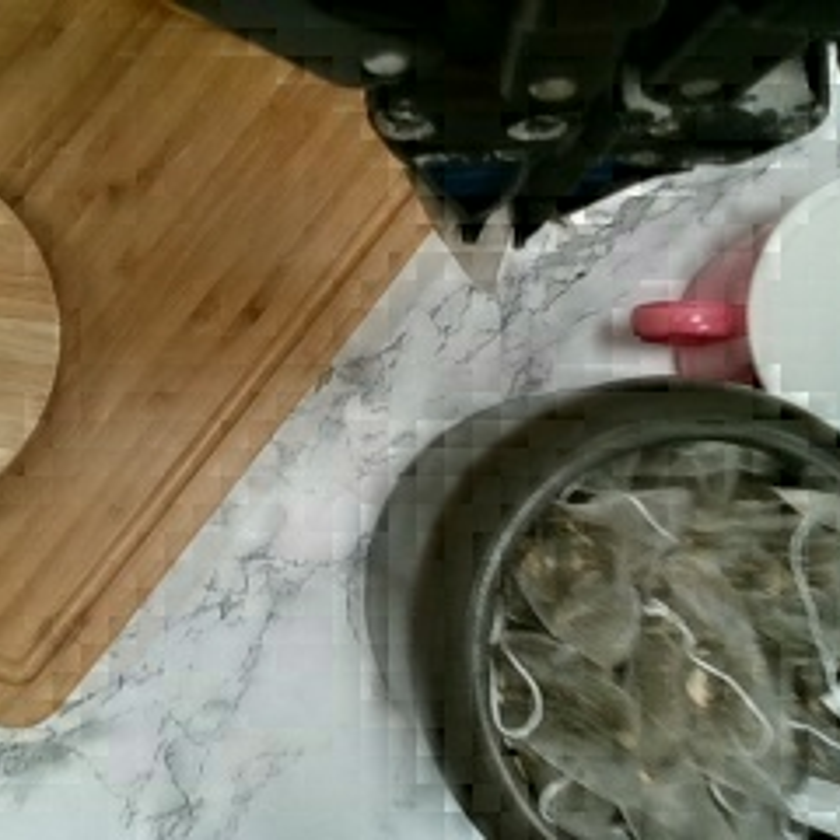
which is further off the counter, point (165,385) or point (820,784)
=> point (820,784)
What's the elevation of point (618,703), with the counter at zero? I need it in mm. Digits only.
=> 148
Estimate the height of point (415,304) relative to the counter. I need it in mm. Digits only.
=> 0
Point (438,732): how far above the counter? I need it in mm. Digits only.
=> 128
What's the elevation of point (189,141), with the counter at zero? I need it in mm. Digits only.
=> 15
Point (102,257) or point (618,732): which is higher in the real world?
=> point (618,732)
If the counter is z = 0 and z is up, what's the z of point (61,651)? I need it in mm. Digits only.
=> 20
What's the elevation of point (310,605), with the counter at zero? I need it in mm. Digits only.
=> 0
